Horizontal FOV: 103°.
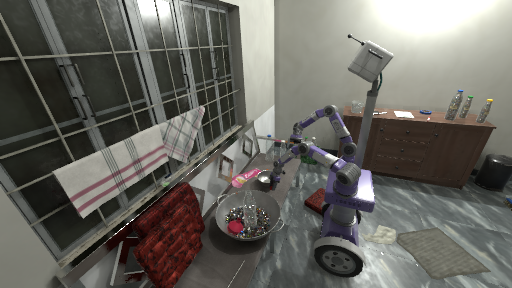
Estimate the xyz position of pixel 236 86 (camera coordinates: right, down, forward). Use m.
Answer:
(-0.214, -0.632, 2.242)

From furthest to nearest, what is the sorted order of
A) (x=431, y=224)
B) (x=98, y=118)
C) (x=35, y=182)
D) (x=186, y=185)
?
(x=431, y=224) → (x=186, y=185) → (x=98, y=118) → (x=35, y=182)

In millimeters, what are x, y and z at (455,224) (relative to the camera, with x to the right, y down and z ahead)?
(1908, 770, 1951)

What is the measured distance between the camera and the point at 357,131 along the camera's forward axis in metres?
2.542

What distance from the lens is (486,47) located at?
209.4 centimetres

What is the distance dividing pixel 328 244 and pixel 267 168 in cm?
96.2

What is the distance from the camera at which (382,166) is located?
259.7cm

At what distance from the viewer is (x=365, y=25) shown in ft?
7.864

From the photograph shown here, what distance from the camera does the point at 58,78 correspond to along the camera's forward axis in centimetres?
87.0

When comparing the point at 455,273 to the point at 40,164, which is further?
the point at 455,273

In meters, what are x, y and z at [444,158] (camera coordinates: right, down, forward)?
(2.125, 0.163, 2.300)

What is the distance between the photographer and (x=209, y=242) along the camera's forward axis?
1.407m

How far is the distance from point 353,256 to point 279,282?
1.913 ft

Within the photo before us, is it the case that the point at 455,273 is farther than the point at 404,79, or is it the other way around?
the point at 404,79

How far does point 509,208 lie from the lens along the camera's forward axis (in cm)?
209.8

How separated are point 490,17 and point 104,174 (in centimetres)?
349.7

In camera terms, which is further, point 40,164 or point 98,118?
point 98,118

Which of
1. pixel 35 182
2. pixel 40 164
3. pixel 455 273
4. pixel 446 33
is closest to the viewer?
pixel 35 182

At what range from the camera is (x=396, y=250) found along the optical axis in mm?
1740

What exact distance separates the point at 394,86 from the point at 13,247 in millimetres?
3337

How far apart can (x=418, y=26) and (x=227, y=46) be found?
2.088 meters

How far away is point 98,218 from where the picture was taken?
1102 mm

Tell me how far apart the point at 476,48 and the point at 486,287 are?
2.223 meters
